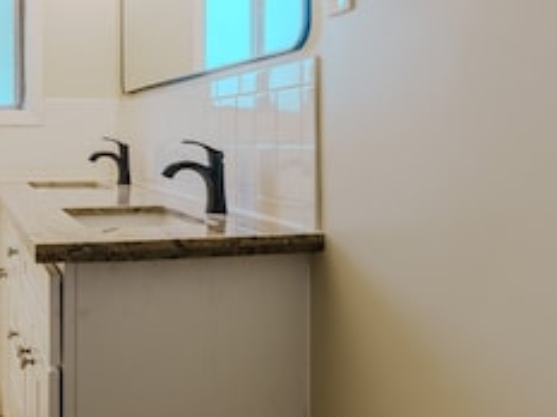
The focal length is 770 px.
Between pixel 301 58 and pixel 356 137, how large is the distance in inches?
10.9

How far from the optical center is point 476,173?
3.56 feet

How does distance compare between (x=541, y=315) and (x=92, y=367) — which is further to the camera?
(x=92, y=367)

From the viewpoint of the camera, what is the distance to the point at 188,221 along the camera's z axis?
1892mm

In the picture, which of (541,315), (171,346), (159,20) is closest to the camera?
(541,315)

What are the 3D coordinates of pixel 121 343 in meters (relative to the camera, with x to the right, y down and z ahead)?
(-0.29, 0.25, 1.39)

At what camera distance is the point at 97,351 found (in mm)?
1368

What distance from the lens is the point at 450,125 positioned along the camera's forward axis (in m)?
1.13

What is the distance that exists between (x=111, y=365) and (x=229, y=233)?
337 millimetres

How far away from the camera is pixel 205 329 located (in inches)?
57.0

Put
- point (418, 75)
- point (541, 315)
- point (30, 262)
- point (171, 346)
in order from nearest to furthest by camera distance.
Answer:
point (541, 315)
point (418, 75)
point (171, 346)
point (30, 262)

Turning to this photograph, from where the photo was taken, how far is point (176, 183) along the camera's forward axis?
2412 millimetres

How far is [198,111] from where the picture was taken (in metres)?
2.23

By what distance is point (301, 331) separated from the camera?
154cm

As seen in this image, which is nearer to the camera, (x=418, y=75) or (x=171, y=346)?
(x=418, y=75)

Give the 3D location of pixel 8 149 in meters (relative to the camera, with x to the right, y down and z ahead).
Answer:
(-1.10, -0.24, 3.00)

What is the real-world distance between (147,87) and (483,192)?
185 centimetres

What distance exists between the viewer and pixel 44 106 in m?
3.05

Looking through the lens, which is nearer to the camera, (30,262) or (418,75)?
(418,75)

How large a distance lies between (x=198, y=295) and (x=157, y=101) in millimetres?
1359

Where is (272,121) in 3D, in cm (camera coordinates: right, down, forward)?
(-2, -20, 172)

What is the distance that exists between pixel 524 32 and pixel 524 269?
11.6 inches

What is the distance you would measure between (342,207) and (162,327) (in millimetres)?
399
